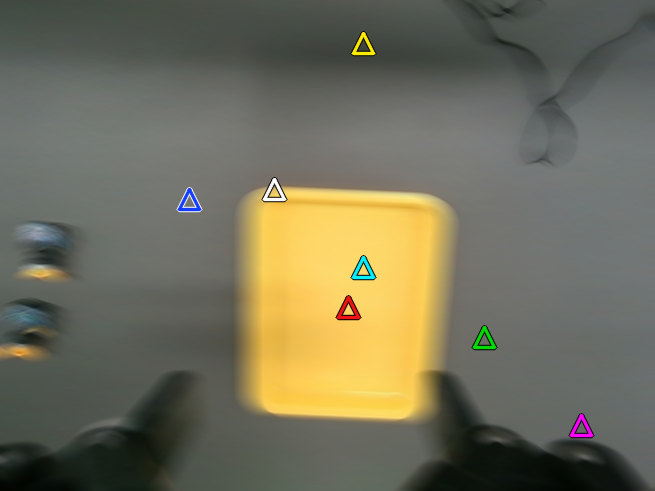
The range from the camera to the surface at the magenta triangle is sixty-one centimetres.
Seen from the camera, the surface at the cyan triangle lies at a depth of fifty-seven centimetres.
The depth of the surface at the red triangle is fifty-eight centimetres.
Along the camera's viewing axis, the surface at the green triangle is fifty-nine centimetres out.
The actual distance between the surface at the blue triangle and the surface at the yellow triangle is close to thirty-two centimetres.
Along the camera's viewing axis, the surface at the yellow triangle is fifty-two centimetres out.
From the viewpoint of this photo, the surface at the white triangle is fifty-two centimetres away.
